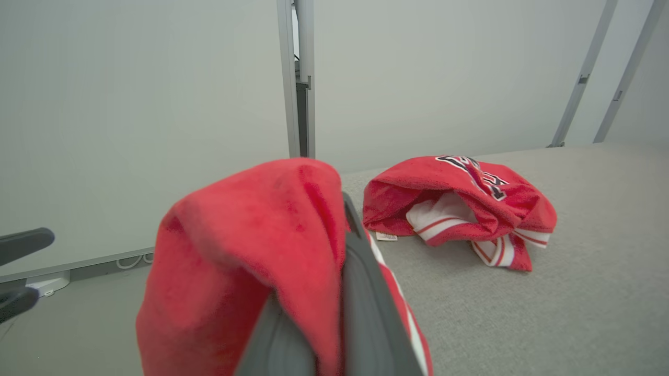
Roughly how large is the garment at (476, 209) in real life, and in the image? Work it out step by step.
True size ≈ 18.2 cm
Edges: (374, 178), (551, 232)
Size in pixels = sqrt((551 - 374)^2 + (232 - 178)^2) = 185 px
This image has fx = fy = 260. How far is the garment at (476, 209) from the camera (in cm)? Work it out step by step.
Depth = focal length * true size / size in pixels = 260 * 18.2 / 185 = 25.6 cm
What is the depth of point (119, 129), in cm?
54.4
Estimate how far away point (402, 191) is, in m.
0.29
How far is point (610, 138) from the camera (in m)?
0.92
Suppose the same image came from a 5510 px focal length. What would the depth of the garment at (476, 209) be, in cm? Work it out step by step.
Depth = focal length * true size / size in pixels = 5510 * 18.2 / 185 = 542.1 cm
